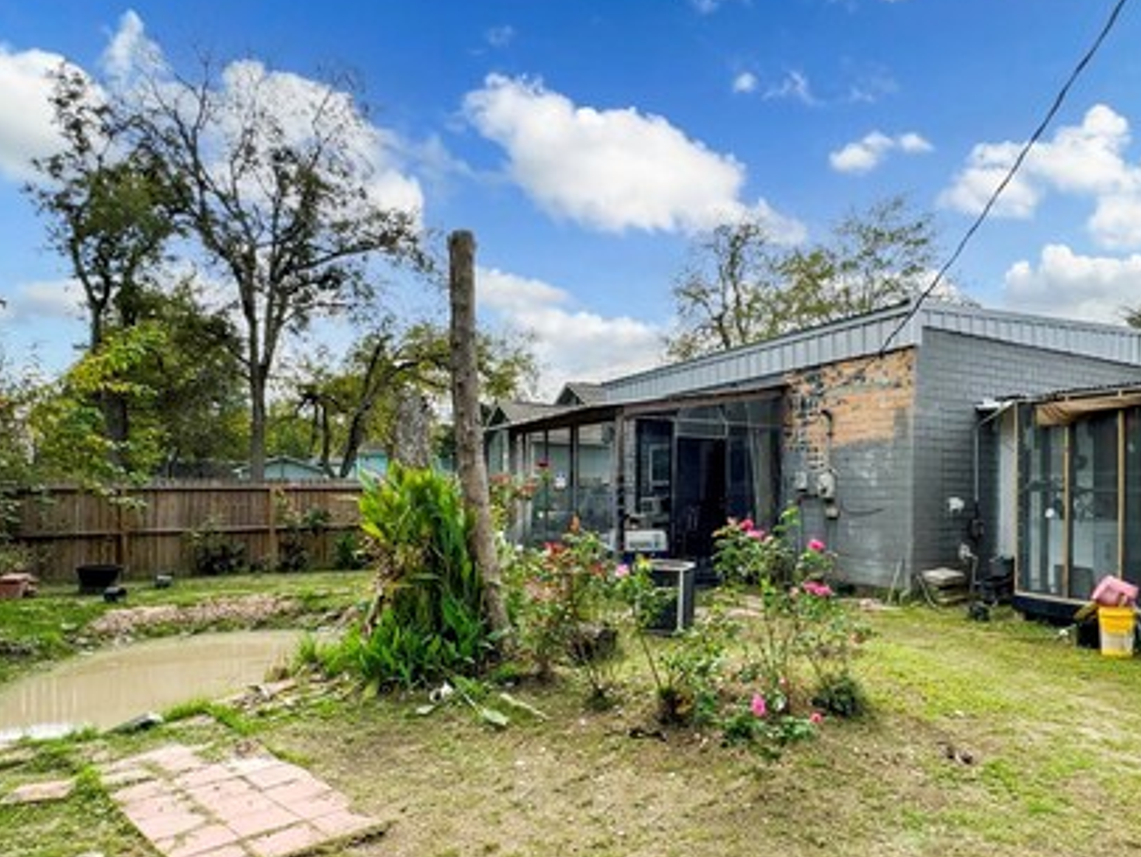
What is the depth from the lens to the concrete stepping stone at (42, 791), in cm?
334.6
